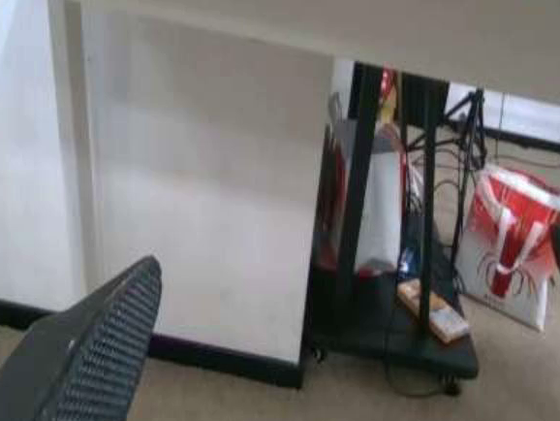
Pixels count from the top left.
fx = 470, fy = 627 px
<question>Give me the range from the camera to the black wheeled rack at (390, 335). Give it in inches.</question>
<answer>43.1 inches.</answer>
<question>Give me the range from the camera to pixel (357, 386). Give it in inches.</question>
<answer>41.8 inches.</answer>
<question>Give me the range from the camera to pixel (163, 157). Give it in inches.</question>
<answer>35.9 inches.</answer>
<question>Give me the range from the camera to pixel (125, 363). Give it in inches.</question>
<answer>3.9 inches.</answer>
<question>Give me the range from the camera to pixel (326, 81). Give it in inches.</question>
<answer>32.9 inches.</answer>
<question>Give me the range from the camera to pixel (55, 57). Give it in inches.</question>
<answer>30.3 inches.</answer>
